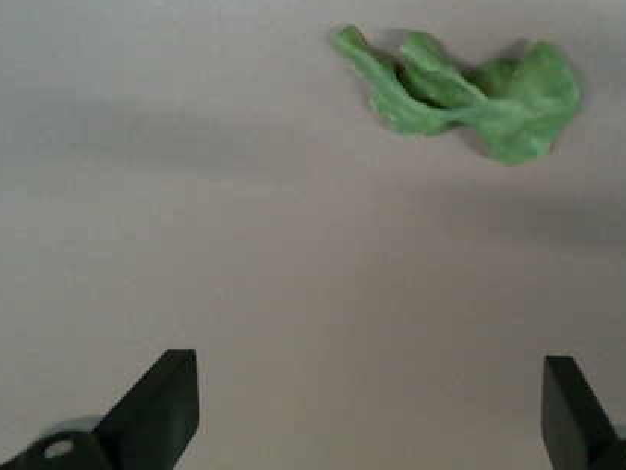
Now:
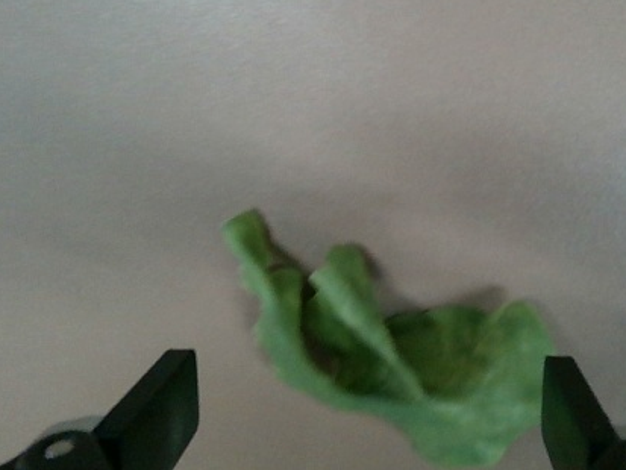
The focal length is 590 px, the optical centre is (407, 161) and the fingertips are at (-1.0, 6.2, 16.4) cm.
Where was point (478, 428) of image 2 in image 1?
[525, 114]
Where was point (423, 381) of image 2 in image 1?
[484, 94]
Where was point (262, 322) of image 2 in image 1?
[377, 88]
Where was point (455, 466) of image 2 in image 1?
[518, 162]
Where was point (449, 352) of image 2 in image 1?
[498, 79]
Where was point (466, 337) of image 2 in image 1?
[507, 71]
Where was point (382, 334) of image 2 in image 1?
[453, 71]
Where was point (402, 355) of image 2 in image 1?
[467, 80]
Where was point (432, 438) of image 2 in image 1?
[496, 131]
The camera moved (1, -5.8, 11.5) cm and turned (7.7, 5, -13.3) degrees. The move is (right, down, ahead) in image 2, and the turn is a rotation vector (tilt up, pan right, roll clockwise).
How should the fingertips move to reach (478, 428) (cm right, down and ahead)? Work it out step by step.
Match in image 1: (525, 114)
Lens distortion: small
Corrected for the turn = (525, 114) rotated by (-7.7, -5, 13.3) degrees = (471, 215)
Disparity in y = 215 - 428 = -213 px
Pixels from centre = 215 - 161 = 54 px
Depth = (focal length * move down - pixels from centre * move ahead) / disparity = (590 * (-5.8) - 54 * 11.5) / (-213) = (-3422 - 621) / (-213) = -4043 / (-213) = 19.0 cm
Right of the camera = (x - centre x) * depth / focal length = (478 - 407) * 19.0 / 590 = 2.3 cm
Down from the camera = (y - centre y) * depth / focal length = (428 - 161) * 19.0 / 590 = 8.6 cm
From the fingertips = (right, down, depth) - fingertips = (2.3, 8.6, 19.0) - (-1.0, 6.2, 16.4) = (3.3, 2.4, 2.6) cm
Would closing now pinch that exact spot? no
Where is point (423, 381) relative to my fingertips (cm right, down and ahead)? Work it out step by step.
Match in image 1: (484, 94)
Lens distortion: small
Corrected for the turn = (484, 94) rotated by (-7.7, -5, 13.3) degrees = (436, 186)
Disparity in y = 186 - 381 = -195 px
Pixels from centre = 186 - 161 = 25 px
Depth = (focal length * move down - pixels from centre * move ahead) / disparity = (590 * (-5.8) - 25 * 11.5) / (-195) = (-3422 - 287.5) / (-195) = -3709.5 / (-195) = 19.0 cm
Right of the camera = (x - centre x) * depth / focal length = (423 - 407) * 19.0 / 590 = 0.5 cm
Down from the camera = (y - centre y) * depth / focal length = (381 - 161) * 19.0 / 590 = 7.1 cm
From the fingertips = (right, down, depth) - fingertips = (0.5, 7.1, 19.0) - (-1.0, 6.2, 16.4) = (1.5, 0.9, 2.6) cm
Would closing now pinch that exact spot? no
